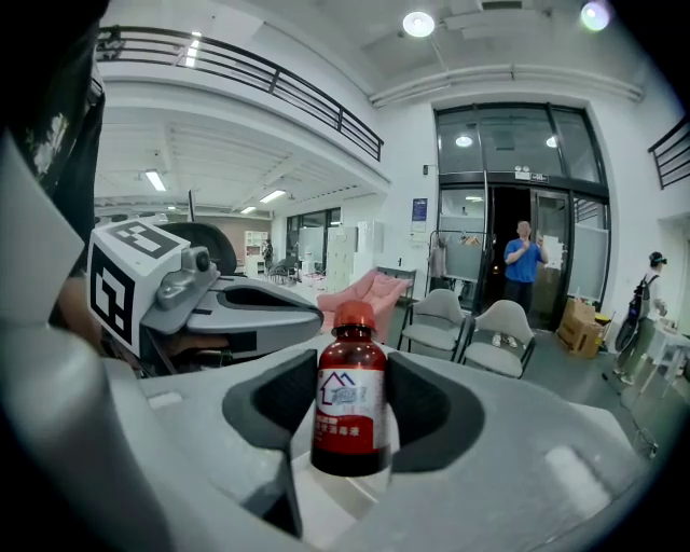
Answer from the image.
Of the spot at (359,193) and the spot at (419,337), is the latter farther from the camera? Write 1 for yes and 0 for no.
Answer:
0
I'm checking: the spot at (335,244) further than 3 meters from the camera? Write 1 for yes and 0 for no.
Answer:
1
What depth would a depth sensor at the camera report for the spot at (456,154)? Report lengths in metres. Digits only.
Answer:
2.55
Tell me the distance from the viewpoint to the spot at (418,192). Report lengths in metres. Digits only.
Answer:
2.91
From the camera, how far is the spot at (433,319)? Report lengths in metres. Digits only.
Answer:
2.16
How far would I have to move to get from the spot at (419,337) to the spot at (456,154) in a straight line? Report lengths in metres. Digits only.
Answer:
3.59
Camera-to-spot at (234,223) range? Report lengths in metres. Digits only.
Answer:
5.05
